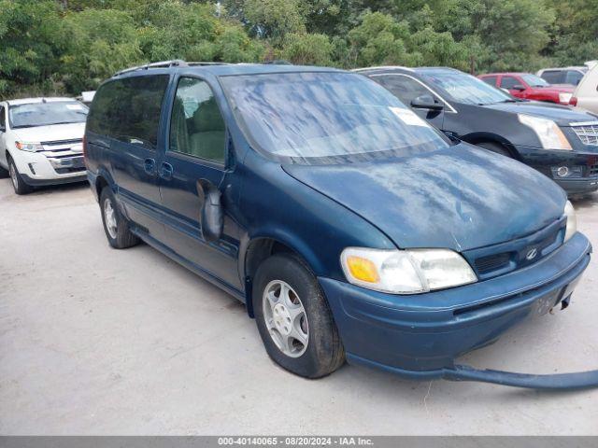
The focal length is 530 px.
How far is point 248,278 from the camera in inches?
129

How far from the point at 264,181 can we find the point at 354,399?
1293 mm

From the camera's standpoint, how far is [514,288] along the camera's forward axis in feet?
8.45

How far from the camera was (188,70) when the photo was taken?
3980 millimetres

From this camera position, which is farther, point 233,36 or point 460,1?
point 460,1

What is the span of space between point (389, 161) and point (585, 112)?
15.5 ft

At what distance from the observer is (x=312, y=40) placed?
1819 cm

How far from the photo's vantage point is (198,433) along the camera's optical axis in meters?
2.70

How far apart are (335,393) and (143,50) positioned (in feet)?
51.8

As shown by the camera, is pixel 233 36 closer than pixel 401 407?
No

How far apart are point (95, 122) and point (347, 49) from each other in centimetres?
1685

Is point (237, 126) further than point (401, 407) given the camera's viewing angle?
Yes

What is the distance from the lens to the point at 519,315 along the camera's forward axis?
2623 mm

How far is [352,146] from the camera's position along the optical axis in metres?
3.37

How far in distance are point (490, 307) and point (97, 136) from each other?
447 centimetres

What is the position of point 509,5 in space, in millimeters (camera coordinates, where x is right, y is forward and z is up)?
(10455, 26453, 10872)

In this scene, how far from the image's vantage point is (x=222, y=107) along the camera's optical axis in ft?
11.3

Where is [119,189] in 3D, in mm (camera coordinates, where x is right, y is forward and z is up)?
(-1734, 5141, 338)

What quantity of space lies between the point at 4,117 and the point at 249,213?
28.2ft

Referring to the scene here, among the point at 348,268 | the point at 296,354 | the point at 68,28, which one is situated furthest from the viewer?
the point at 68,28

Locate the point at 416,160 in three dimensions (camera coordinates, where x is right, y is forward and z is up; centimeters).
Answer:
(72, 329, 40)

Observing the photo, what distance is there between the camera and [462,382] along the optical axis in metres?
2.96

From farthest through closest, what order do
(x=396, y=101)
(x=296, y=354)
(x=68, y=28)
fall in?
(x=68, y=28) > (x=396, y=101) > (x=296, y=354)
